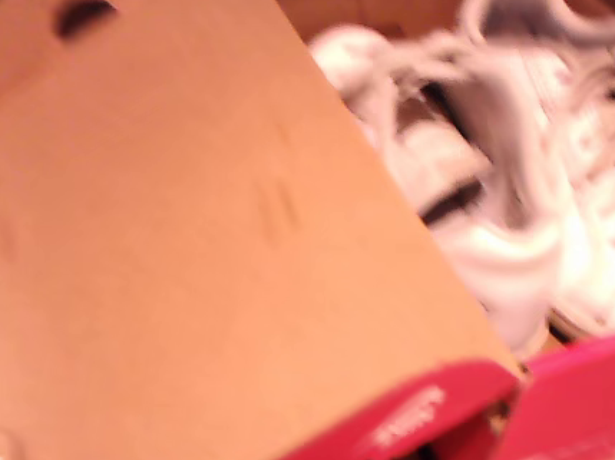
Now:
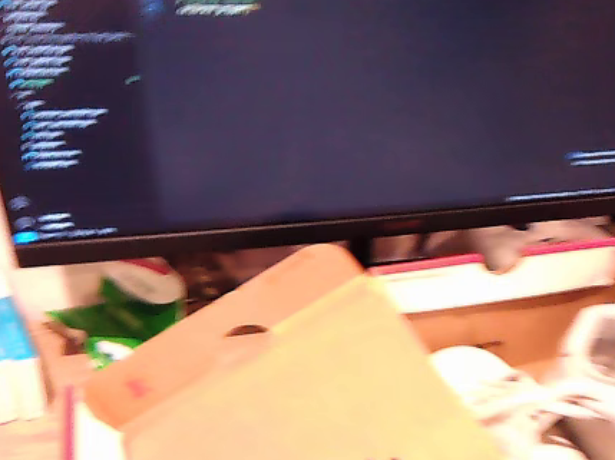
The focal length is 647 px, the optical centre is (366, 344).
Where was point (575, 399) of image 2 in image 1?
[447, 55]
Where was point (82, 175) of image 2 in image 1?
out of view
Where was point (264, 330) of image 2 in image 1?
[103, 3]
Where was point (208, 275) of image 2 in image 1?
out of view
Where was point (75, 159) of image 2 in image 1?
out of view
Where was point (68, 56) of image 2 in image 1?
out of view
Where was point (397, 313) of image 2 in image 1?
out of view
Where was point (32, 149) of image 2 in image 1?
out of view
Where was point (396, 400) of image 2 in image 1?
[239, 63]
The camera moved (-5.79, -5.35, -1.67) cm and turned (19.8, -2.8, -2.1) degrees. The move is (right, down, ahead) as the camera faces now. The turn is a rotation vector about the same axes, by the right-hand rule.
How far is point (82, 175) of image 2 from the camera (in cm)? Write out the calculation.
In image 1: out of view, so can't triangulate
Depth by eye ≈ 42.8 cm
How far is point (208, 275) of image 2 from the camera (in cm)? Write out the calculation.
In image 1: out of view, so can't triangulate
Depth by eye ≈ 63.2 cm
